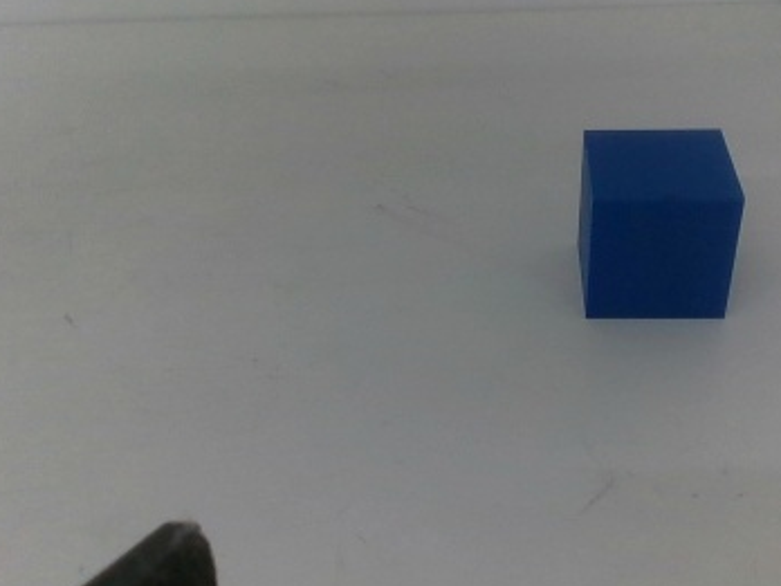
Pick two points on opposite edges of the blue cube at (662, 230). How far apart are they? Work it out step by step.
Physical size ≈ 6.9 cm
Edge pixels: (662, 131), (662, 317)
Size in pixels = 317 - 131 = 186 px
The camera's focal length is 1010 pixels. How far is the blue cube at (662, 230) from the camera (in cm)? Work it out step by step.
Depth = focal length · physical size / size in pixels = 1010 · 6.9 / 186 = 37.5 cm
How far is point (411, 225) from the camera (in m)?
0.42
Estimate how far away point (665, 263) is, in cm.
35.6
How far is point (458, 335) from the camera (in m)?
0.37
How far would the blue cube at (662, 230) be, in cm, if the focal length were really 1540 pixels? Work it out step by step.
Depth = focal length · physical size / size in pixels = 1540 · 6.9 / 186 = 57.1 cm
